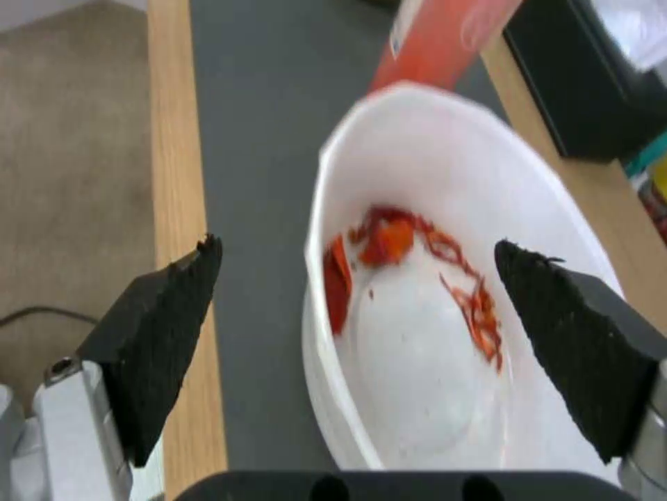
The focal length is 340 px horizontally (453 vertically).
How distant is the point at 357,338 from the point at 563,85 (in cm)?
42.3

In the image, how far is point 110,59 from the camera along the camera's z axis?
3.631ft

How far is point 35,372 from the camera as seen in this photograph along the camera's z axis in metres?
0.778

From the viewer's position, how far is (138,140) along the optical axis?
104.6cm

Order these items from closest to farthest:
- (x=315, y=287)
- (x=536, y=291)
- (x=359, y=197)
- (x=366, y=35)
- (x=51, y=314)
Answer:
(x=536, y=291) < (x=315, y=287) < (x=359, y=197) < (x=366, y=35) < (x=51, y=314)

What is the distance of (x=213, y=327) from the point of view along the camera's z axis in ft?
0.718

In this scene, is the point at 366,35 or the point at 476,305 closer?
the point at 476,305

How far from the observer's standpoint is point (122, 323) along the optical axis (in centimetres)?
7.6

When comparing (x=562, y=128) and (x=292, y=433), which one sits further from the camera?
(x=562, y=128)

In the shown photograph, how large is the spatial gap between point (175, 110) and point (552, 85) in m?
0.489

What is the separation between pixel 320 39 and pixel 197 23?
121 mm

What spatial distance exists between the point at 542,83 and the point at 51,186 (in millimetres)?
1166

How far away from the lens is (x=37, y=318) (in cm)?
81.3

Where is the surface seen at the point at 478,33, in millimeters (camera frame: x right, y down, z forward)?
(104, -117, 241)

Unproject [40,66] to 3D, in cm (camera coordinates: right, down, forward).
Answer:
(-89.2, -41.8, 101.9)

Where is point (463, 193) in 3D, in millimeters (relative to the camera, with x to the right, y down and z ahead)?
(109, -35, 283)

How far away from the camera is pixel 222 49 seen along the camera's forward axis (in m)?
0.303

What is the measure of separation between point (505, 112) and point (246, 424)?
1.387 feet

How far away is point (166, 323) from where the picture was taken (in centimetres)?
8.6

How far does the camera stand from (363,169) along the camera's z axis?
245 millimetres

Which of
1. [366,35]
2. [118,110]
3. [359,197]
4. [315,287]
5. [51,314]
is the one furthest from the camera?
[118,110]

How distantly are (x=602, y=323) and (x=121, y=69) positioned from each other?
136.4cm

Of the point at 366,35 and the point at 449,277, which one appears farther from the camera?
the point at 366,35
